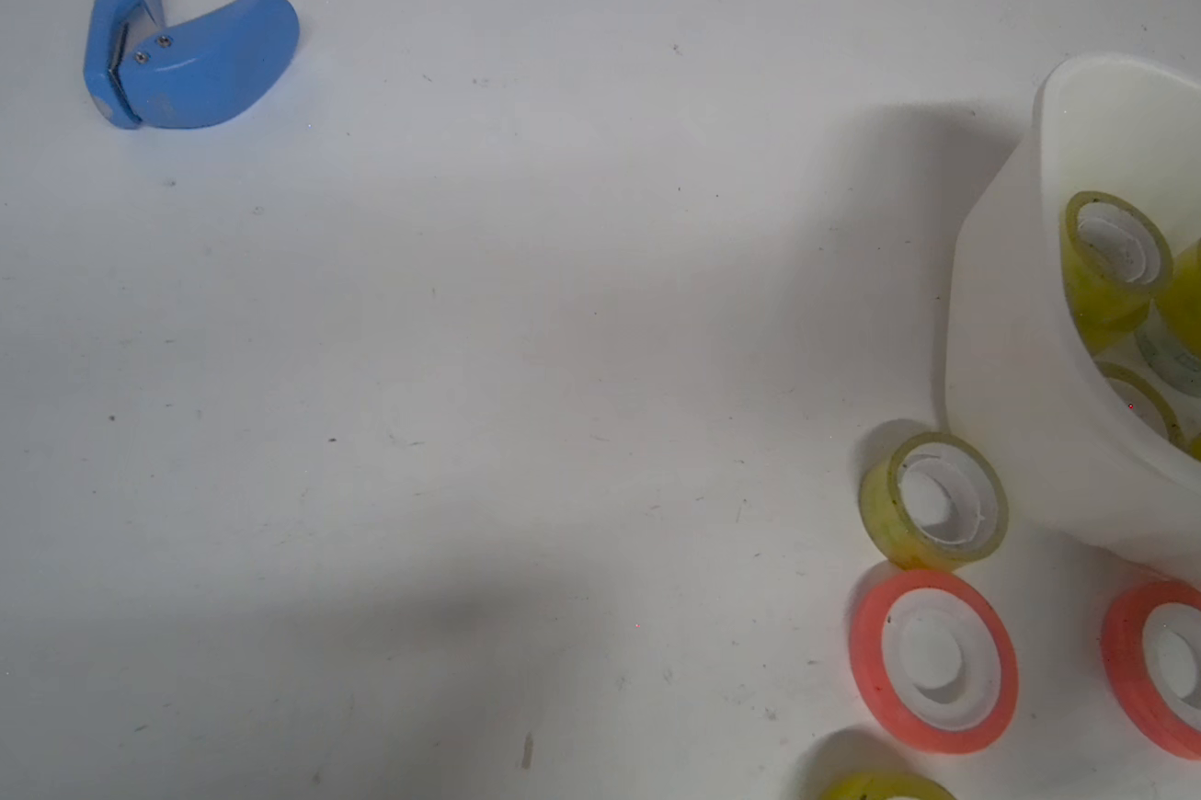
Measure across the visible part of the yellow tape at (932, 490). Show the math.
True span ≈ 4.7 cm
Edge pixels: (870, 536), (995, 473)
Span in the image = √((995 - 870)² + (536 - 473)²) = 140 px
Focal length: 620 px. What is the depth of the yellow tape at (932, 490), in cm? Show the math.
Depth = focal length × true span / span in the image = 620 × 4.7 / 140 = 20.8 cm
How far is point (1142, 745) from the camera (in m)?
0.200
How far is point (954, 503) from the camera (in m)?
0.213
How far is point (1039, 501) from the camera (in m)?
0.202
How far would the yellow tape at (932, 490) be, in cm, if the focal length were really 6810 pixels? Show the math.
Depth = focal length × true span / span in the image = 6810 × 4.7 / 140 = 228.6 cm
